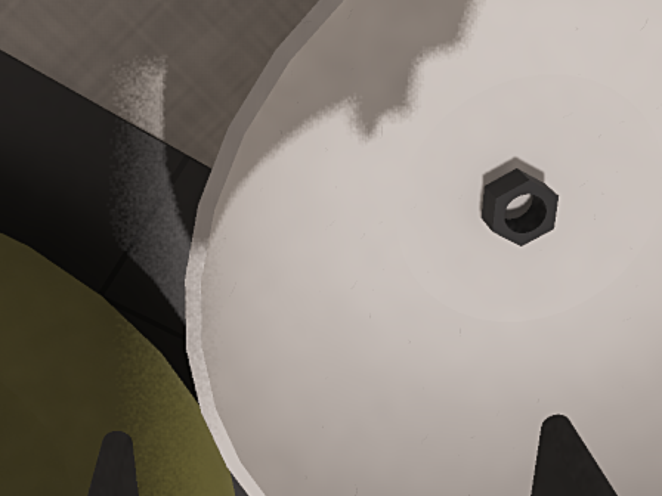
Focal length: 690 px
**Question:** fingers -> the bowl seen at (x=392, y=157): lateral, vertical, depth?
**Answer:** right by 2.5 cm, up by 1.7 cm and forward by 9.0 cm

**Question:** In the left-right direction, how far is the nut from the fingers?
**Answer:** right by 6.0 cm

**Question:** Give the depth of the nut relative to the camera.
**Answer:** ~17.9 cm

**Question:** Can you confirm the jaws are lined up with point (x=127, y=408) to within 3 cm?
**Answer:** nope

**Question:** Would the gripper still be short of point (x=127, y=408) after advancing 4 cm in the direction it points?
**Answer:** yep

